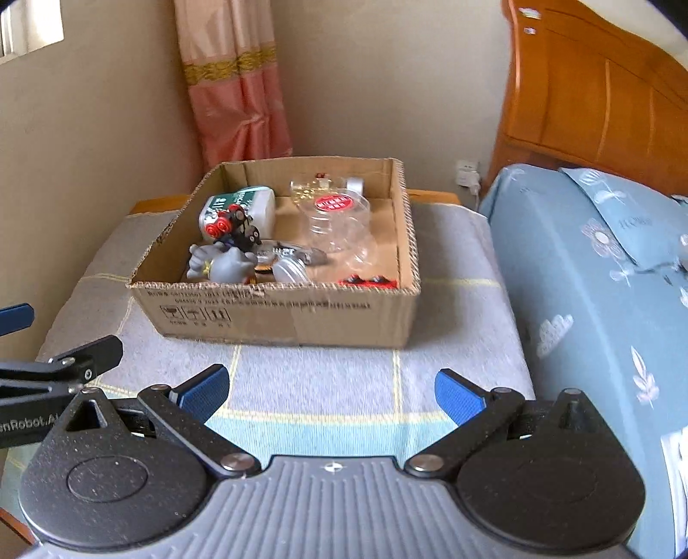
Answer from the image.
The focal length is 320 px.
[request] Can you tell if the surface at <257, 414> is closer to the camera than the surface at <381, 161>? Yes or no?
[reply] yes
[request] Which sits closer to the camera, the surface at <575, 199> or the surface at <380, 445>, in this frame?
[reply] the surface at <380, 445>
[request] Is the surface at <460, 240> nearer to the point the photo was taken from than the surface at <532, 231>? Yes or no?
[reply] yes
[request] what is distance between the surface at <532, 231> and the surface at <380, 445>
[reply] 68.8 centimetres
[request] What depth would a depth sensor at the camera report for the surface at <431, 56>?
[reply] 76.7 centimetres
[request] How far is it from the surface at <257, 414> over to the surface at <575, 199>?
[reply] 94.0 centimetres
